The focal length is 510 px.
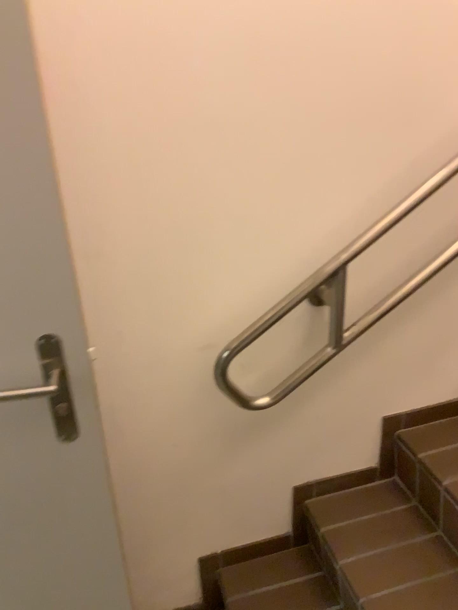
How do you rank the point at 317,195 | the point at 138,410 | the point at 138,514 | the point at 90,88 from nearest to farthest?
the point at 90,88 → the point at 317,195 → the point at 138,410 → the point at 138,514

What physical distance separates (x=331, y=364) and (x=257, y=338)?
230mm

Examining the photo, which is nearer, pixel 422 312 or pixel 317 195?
pixel 317 195

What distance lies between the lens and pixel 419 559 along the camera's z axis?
4.19 ft

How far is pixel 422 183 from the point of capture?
1.11 meters

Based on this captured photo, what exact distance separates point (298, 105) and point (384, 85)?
0.19 meters

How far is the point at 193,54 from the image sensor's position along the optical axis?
36.9 inches

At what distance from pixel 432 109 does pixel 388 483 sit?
1032 mm

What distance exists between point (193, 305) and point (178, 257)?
0.12 meters

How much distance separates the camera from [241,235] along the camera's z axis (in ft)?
3.64

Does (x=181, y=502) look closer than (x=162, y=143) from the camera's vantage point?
No

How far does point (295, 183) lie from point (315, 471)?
32.5 inches

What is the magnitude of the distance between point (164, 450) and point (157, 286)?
44 centimetres

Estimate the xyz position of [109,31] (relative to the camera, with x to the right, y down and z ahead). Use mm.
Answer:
(-205, -463, 885)

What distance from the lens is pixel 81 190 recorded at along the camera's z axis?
3.20 feet

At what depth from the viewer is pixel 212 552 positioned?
1456 mm

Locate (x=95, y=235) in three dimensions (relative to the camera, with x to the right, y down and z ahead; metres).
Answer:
(-0.26, -0.12, 1.01)

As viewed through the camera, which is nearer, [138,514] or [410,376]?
[138,514]

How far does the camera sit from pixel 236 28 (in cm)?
94

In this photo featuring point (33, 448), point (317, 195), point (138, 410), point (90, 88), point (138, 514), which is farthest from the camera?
point (138, 514)

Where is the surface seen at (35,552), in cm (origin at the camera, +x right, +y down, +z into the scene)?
(-40, 53, 106)

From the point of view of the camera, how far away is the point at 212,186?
104cm

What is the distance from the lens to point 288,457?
1.40 metres
